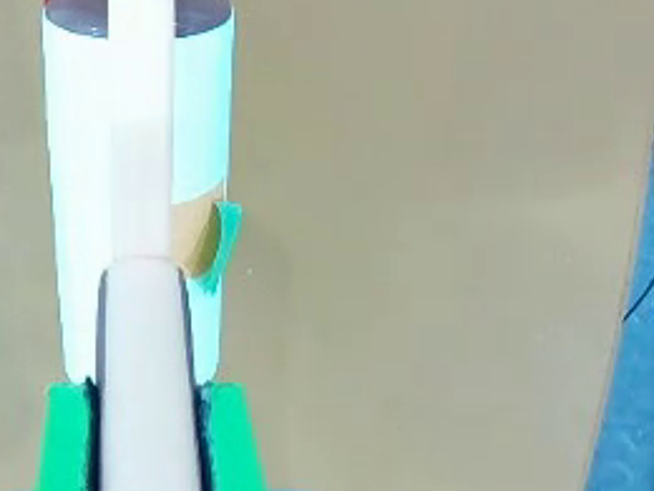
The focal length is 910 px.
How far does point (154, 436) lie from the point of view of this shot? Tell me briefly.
From the viewpoint of this photo, point (154, 436) is 13.1 cm away.
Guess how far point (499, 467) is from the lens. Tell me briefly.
The range from the camera to point (499, 467) is 40.5 cm.
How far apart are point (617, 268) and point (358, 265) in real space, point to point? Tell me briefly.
A string stretched from point (617, 268) to point (358, 265) would measure 11.8 cm.
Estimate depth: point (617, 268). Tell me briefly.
Point (617, 268) lies at roughly 38.7 cm from the camera.
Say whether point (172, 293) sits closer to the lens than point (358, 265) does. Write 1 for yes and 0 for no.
1
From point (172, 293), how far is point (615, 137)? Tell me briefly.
Point (172, 293) and point (615, 137) are 26.6 cm apart.
